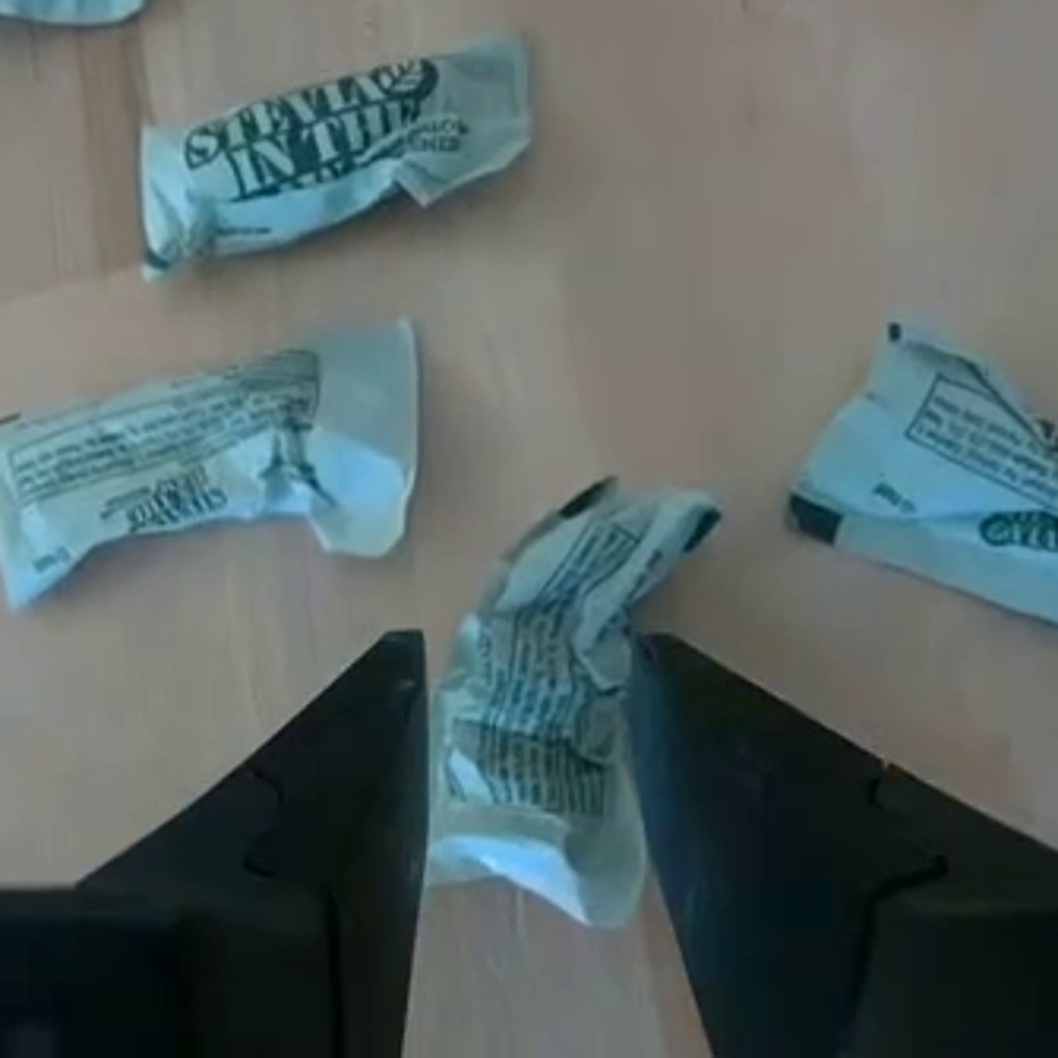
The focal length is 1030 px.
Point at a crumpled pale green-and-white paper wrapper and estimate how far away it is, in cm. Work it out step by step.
Pixel: (547, 696)
Endpoints: (518, 885), (603, 480)
Apparent size = sqrt((603 - 518)^2 + (885 - 480)^2) = 414 px
Real size: about 4.5 cm
Depth = focal length * real size / apparent size = 1030 * 4.5 / 414 = 11.2 cm
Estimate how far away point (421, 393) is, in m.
0.129
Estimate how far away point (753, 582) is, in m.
0.118
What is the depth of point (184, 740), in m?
0.126
